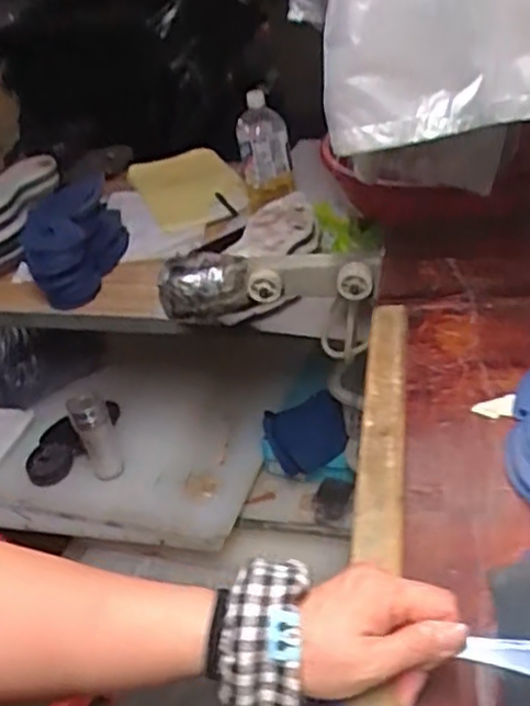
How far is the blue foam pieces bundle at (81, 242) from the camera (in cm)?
130.9
